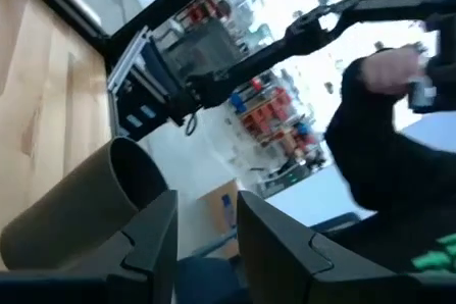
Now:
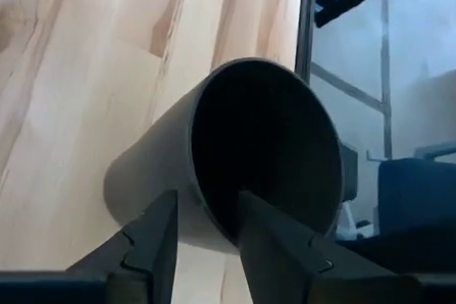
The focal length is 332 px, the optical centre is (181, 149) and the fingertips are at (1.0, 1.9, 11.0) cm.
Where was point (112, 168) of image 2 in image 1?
[8, 229]
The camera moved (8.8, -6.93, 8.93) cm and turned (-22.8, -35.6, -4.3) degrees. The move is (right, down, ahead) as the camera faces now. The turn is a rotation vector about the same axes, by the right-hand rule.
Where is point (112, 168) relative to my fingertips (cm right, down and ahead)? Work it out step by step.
Match in image 1: (8, 229)
Lens distortion: small
With the camera's turn undone = (8, 229) rotated by (22.8, 35.6, 4.3) degrees = (231, 85)
Disparity in x = 231 - 112 = 119 px
Pixels from centre = 231 - 181 = 50 px
Depth = (focal length * move right - pixels from centre * move ahead) / disparity = (332 * 8.8 - 50 * 8.93) / 119 = (2921.6 - 446.5) / 119 = 2475.1 / 119 = 20.8 cm
Right of the camera = (x - centre x) * depth / focal length = (112 - 181) * 20.8 / 332 = -4.3 cm
Down from the camera = (y - centre y) * depth / focal length = (168 - 149) * 20.8 / 332 = 1.2 cm
Offset = (right, down, depth) - fingertips = (-4.3, 1.2, 20.8) - (1.0, 1.9, 11.0) = (-5.3, -0.7, 9.8) cm
Between the fingers? no
